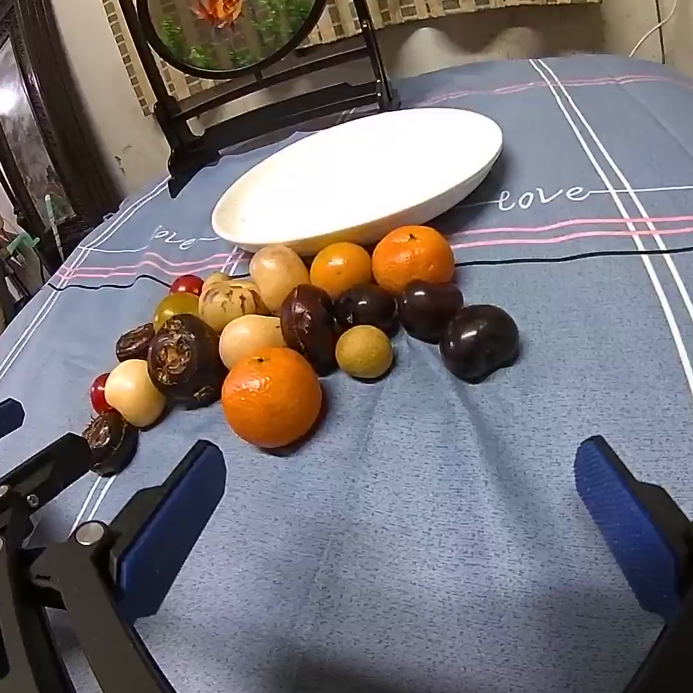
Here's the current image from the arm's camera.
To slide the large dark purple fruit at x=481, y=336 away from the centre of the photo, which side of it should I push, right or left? left
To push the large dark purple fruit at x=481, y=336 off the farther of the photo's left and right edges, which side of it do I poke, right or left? right
